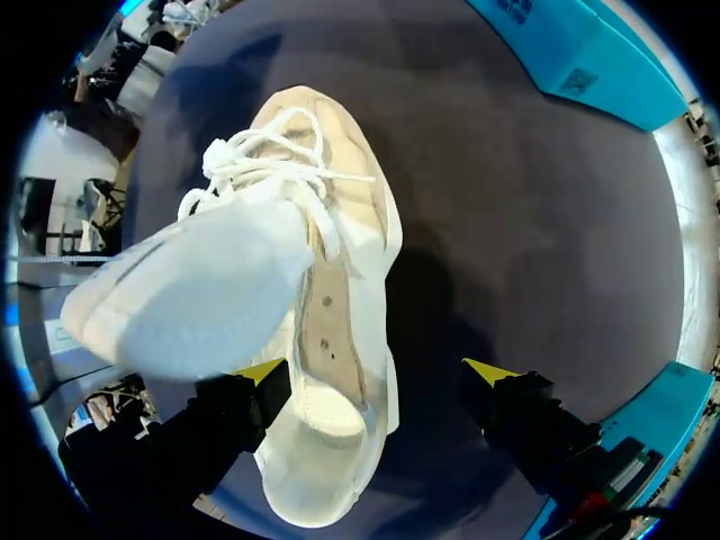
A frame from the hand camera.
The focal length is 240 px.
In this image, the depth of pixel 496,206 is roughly 7 in.
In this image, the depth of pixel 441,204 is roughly 7 in.
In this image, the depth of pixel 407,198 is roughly 7 in.
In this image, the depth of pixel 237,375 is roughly 3 in.
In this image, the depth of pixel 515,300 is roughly 7 in.
